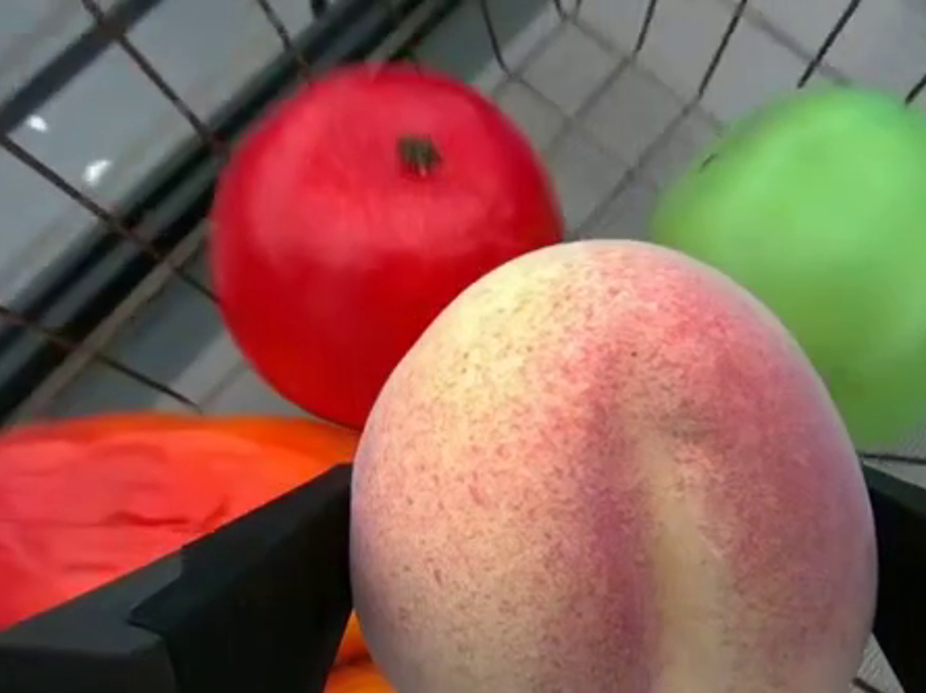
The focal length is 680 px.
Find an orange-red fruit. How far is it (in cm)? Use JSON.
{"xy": [94, 510], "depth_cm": 13.7}
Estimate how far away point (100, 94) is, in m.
0.233
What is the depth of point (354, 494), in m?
0.087
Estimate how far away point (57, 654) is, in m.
0.047
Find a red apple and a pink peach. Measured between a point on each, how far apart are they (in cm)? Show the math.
Red apple: at (375, 229), depth ≈ 12.9 cm
Pink peach: at (616, 500), depth ≈ 7.4 cm
Offset in the image plane ≈ 5.8 cm
Depth offset = 12.9 − 7.4 = 5.5 cm
Straight-line distance = √(offset in the image plane² + depth offset²) = √(5.8² + 5.5²) = 8.0 cm
